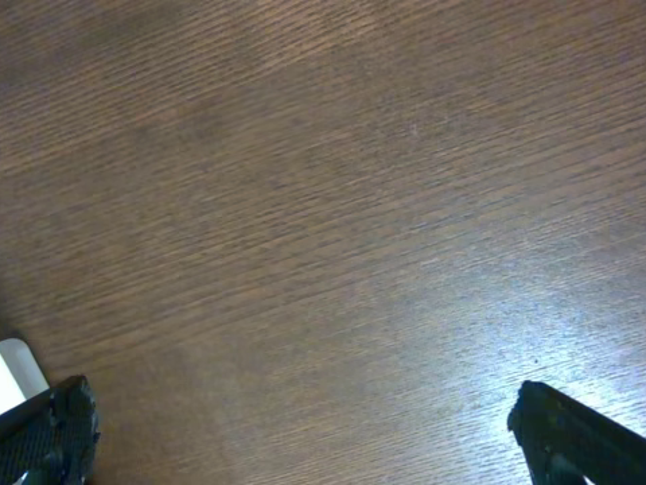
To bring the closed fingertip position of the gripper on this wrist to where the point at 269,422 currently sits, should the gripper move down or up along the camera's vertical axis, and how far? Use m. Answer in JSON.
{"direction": "down", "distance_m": 0.059}

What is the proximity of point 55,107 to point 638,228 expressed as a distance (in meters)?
0.275

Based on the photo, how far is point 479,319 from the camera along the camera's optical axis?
0.216 meters

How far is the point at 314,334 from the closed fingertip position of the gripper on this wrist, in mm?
122

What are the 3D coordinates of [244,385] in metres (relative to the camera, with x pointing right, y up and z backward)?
(-0.040, -0.073, -0.221)

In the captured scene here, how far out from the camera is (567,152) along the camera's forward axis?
20.1 centimetres

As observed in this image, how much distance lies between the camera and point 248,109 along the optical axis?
19.4cm

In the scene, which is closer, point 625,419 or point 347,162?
point 347,162

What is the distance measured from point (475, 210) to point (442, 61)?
6.8cm

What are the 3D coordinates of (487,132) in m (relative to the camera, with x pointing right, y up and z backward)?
(0.074, 0.049, -0.198)

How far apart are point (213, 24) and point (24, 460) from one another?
0.576 feet

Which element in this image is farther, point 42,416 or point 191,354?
point 191,354

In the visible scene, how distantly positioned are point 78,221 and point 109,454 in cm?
12.6

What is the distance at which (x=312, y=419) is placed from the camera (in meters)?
0.225

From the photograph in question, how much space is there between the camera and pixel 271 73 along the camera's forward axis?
191mm

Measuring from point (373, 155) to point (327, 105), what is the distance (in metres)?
0.030

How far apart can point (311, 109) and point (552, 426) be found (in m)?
0.153

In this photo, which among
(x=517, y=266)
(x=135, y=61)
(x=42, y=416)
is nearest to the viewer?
(x=42, y=416)

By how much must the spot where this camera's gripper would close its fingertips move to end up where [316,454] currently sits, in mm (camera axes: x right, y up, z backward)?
(1, -77, -134)

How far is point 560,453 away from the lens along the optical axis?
8.1cm

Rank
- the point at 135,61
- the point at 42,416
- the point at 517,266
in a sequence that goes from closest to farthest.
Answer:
the point at 42,416
the point at 135,61
the point at 517,266

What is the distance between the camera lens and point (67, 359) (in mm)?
216

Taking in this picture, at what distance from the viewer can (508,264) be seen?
0.211 m

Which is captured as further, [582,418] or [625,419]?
[625,419]

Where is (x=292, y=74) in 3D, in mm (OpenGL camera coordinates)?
(-13, 74, -192)

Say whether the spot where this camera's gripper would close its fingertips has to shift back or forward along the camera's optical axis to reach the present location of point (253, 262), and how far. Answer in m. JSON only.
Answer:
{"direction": "forward", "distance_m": 0.113}

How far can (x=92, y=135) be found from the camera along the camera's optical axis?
0.195 meters
